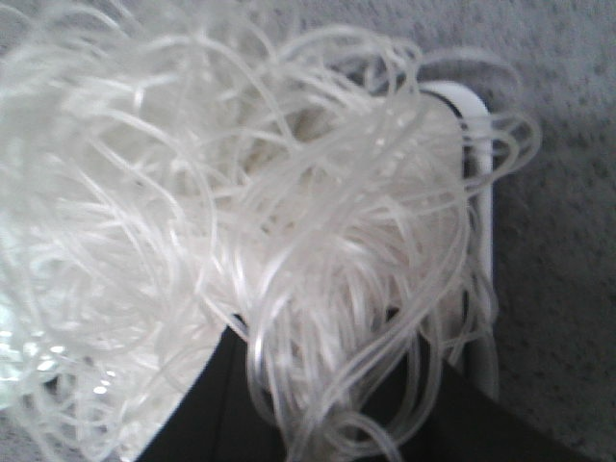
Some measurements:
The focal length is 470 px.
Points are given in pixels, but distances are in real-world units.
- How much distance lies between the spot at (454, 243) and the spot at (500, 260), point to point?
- Around 6.1 cm.
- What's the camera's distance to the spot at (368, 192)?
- Maybe 13.3 cm.
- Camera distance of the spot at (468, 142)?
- Close to 16.7 cm.
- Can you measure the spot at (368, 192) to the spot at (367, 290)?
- approx 3.4 cm
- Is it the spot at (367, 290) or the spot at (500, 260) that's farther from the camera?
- My answer is the spot at (500, 260).
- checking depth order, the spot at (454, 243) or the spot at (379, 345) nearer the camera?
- The closer one is the spot at (379, 345).
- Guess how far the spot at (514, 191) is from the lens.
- I'd estimate 18.7 cm.
